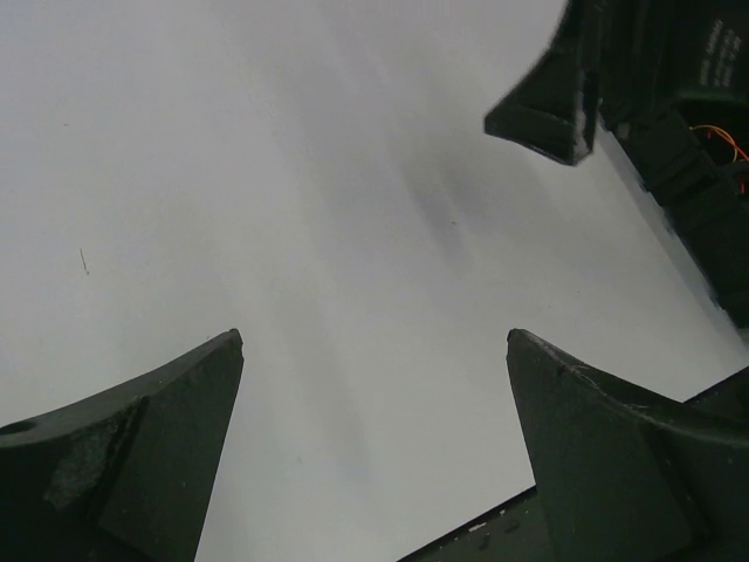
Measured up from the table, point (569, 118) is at 8 in.
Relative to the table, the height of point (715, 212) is 2 in.
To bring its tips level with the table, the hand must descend 9 in.
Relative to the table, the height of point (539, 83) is 8 in.
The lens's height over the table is 15 in.
